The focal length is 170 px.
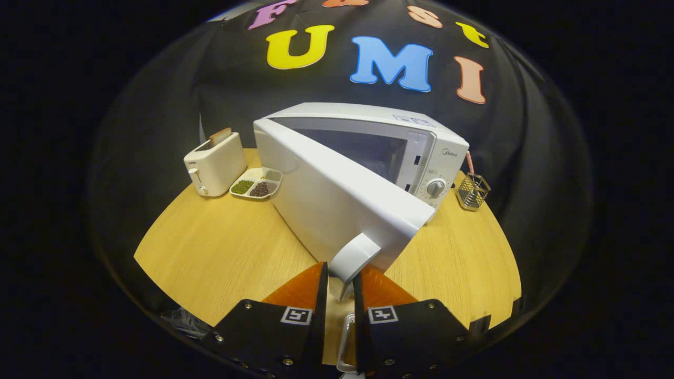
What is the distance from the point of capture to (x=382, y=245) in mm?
121

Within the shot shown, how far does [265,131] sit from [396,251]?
25.7 cm

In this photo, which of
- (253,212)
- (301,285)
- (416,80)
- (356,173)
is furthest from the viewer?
(416,80)

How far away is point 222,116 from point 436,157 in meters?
0.986

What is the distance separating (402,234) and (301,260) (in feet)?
0.863

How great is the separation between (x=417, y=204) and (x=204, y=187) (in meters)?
0.561

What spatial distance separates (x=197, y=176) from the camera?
376 mm

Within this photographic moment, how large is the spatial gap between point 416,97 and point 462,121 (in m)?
0.243

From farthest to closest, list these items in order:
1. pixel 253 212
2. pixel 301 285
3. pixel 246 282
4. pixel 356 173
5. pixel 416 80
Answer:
1. pixel 416 80
2. pixel 253 212
3. pixel 246 282
4. pixel 356 173
5. pixel 301 285

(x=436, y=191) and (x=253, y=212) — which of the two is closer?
(x=436, y=191)

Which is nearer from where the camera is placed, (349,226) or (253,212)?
(349,226)

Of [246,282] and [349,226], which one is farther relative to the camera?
[246,282]

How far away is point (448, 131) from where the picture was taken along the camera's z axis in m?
0.282

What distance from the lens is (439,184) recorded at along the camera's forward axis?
0.975 feet

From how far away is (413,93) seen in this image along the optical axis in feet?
1.765

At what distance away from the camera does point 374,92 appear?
571mm

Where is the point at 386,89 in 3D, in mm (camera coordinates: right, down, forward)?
(181, -493, 552)

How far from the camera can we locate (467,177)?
1.427 ft

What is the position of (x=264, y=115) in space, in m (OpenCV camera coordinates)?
(-0.364, -0.437, 0.671)

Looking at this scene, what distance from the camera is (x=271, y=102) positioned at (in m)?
0.629

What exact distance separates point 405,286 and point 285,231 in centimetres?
28.4

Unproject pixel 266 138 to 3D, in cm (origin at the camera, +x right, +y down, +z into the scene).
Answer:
(-11.6, -10.4, 23.6)

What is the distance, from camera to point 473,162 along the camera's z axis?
2.074 feet
